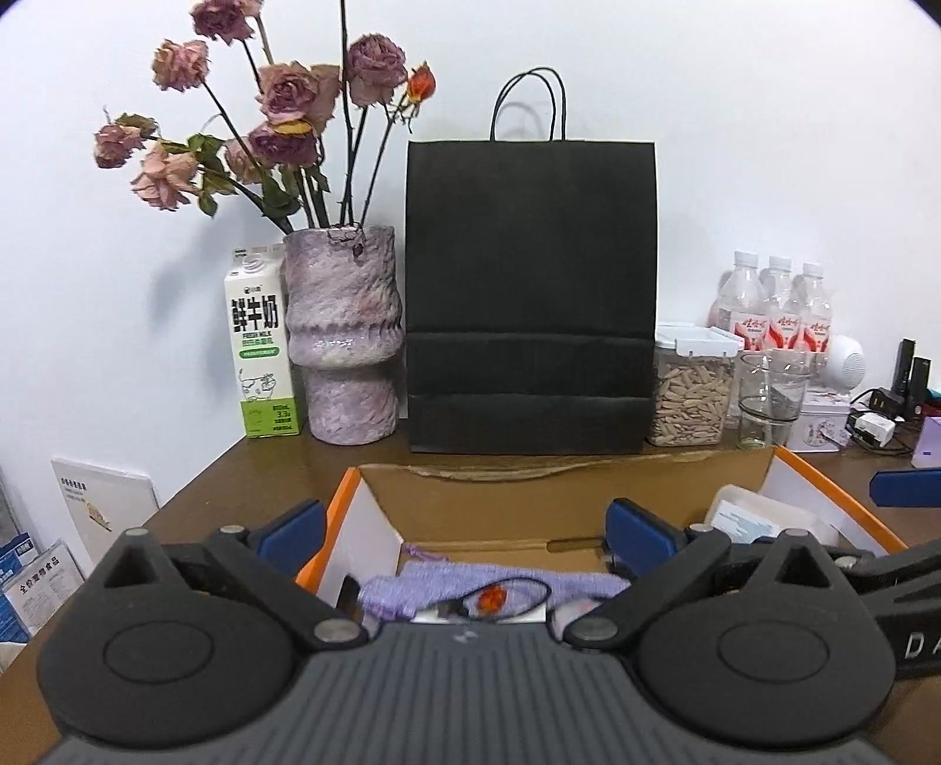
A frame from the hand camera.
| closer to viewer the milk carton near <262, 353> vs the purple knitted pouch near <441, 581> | The purple knitted pouch. |
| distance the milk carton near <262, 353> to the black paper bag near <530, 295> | 31.2 cm. |
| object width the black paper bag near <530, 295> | 25.0 cm. |
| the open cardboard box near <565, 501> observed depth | 29.5 cm. |
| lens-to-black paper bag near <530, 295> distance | 41.9 cm. |
